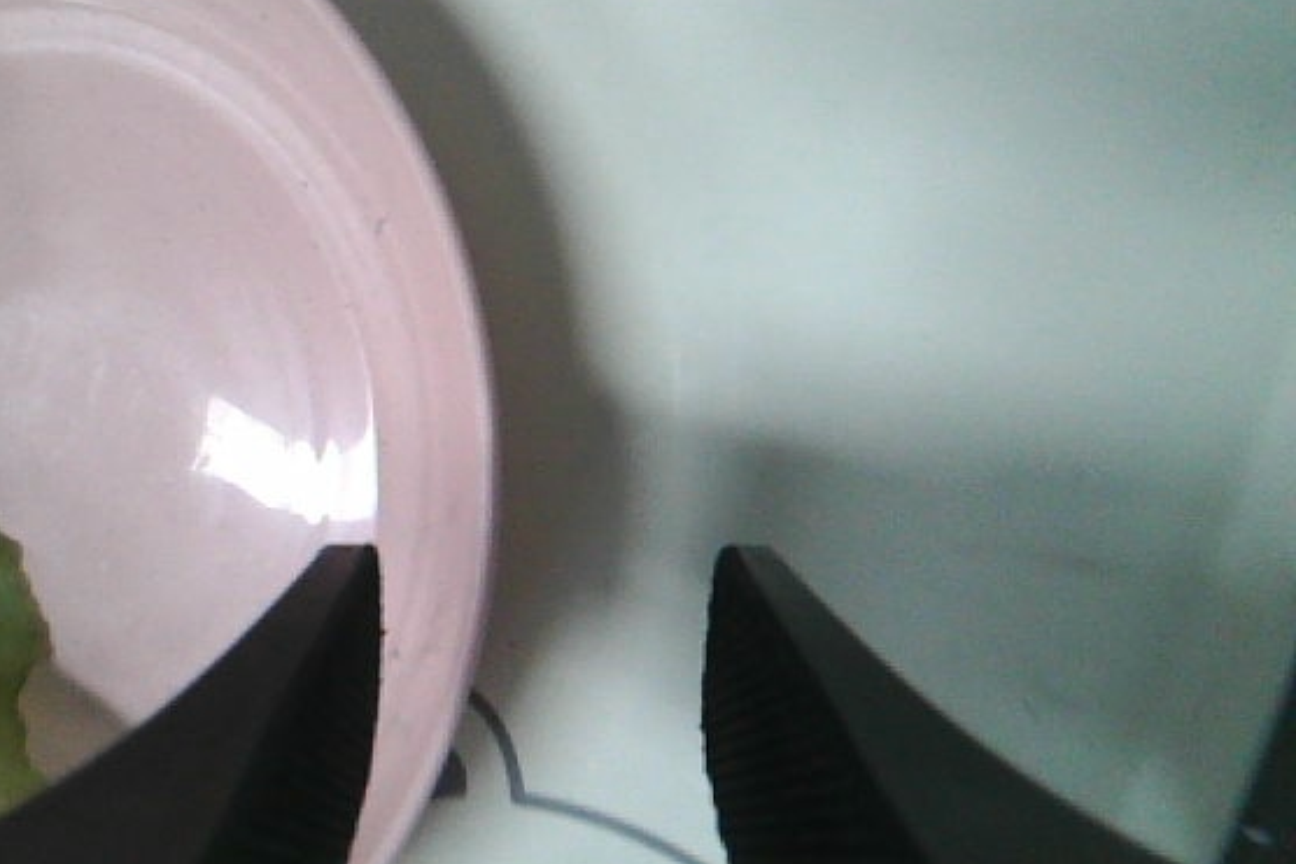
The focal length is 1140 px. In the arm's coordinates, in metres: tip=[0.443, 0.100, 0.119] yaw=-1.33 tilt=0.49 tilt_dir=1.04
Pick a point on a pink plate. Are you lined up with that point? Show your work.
Pink plate: at (66, 59)
Where the gripper would land: (663, 539)
Offset right in the image ≈ -0.108 m
Offset up in the image ≈ 0.074 m
Image right, in the arm's axes = (cos(yaw), sin(yaw)) = (cos(-1.33), sin(-1.33)) = (0.238, -0.971)
Image up, in the arm's axes = (-sin(yaw), cos(yaw)) = (0.971, 0.238)
Move = offset right × image right + offset up × image up = -0.108 × (0.238, -0.971) + 0.074 × (0.971, 0.238) = (0.046, 0.122) m
Target = tip + move = (0.443, 0.100) + (0.046, 0.122) = (0.489, 0.222) m
Length of the move = √(0.046² + 0.122²) = 0.130 m
Lined up (within 0.02 m)? 0.130 ≥ 0.02, so no
